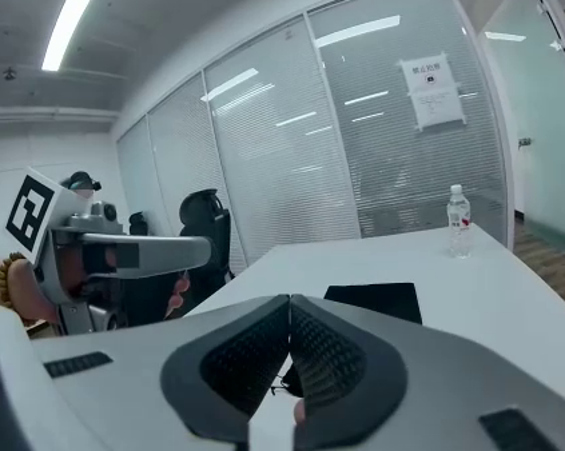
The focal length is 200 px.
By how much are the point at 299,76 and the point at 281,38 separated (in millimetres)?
405

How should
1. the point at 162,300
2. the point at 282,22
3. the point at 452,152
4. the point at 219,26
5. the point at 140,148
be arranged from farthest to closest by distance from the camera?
1. the point at 140,148
2. the point at 219,26
3. the point at 282,22
4. the point at 452,152
5. the point at 162,300

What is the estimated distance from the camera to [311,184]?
57.03 inches

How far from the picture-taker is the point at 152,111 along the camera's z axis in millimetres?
2010

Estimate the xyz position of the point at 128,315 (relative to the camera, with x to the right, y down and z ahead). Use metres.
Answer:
(-0.144, 0.088, 0.161)

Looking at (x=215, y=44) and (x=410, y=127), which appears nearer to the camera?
(x=410, y=127)

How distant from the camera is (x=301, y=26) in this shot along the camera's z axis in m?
1.104

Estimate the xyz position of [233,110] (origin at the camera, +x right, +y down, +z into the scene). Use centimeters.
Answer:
(-43.9, -98.9, 155.3)

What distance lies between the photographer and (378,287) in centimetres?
51.8

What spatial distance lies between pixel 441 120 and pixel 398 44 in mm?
590

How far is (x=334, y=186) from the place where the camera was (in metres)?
1.379

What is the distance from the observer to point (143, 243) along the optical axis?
137 mm

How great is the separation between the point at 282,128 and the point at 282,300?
1.522m

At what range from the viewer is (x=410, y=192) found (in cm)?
117.3

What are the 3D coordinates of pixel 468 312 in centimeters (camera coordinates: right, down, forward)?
(38.3, 19.6, 31.8)

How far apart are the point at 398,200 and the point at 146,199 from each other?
293.9 centimetres

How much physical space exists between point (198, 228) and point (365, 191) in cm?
106.8

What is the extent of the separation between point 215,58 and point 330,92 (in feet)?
3.871

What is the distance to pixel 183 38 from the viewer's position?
1.558 meters

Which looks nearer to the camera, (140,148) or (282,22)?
(282,22)

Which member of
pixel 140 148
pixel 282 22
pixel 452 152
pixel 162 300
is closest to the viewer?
pixel 162 300

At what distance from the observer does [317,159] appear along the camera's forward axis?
1.377m

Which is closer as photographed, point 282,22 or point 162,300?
point 162,300
